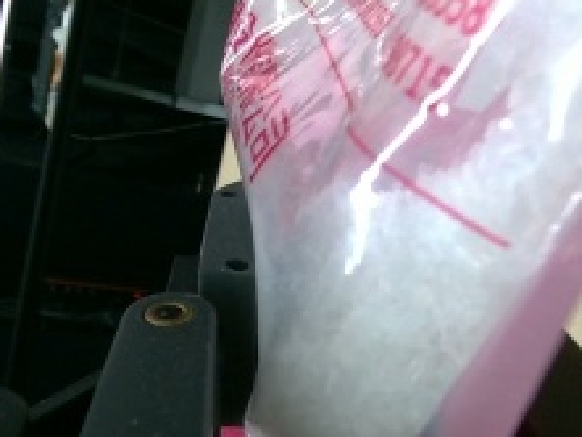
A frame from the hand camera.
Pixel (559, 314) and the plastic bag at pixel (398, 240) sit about 20 mm from each other.
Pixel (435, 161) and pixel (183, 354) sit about 37 mm from each other.
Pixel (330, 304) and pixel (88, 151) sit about 1739 mm from each other.
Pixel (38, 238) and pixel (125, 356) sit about 1192 mm from each other.
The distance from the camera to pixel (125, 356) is 67 mm.
